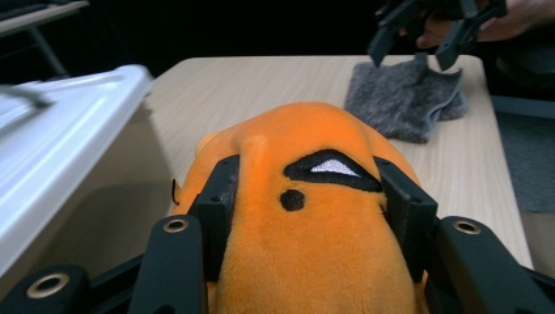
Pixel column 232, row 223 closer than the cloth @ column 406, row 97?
Yes.
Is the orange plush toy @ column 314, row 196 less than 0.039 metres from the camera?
No.
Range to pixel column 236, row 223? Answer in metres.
0.082
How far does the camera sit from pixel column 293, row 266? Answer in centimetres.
7.2
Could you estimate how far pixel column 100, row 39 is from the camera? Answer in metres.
2.118
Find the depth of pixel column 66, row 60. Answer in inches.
79.3
